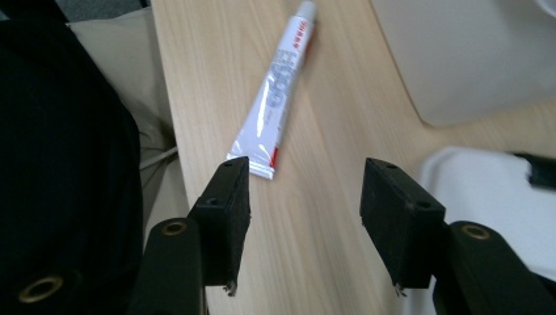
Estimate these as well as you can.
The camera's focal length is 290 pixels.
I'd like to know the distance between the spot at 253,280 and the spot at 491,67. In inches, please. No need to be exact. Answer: 7
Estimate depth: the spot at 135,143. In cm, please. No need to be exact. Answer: 30
